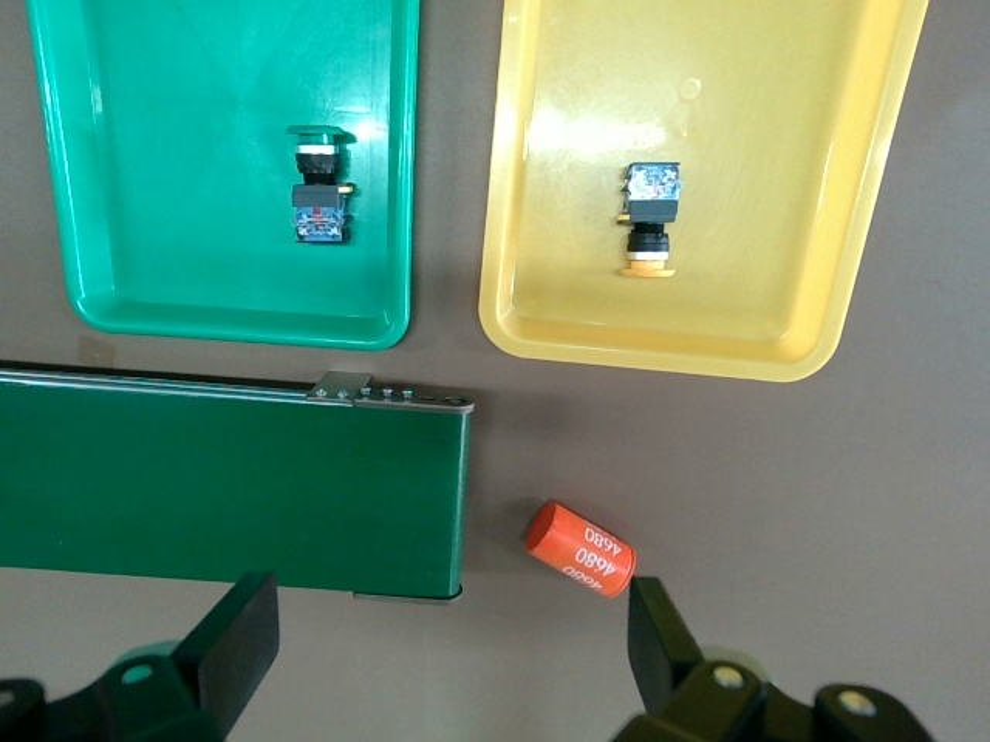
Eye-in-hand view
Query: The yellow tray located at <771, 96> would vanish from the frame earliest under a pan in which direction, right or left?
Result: left
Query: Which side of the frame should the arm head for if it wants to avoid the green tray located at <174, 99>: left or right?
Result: right
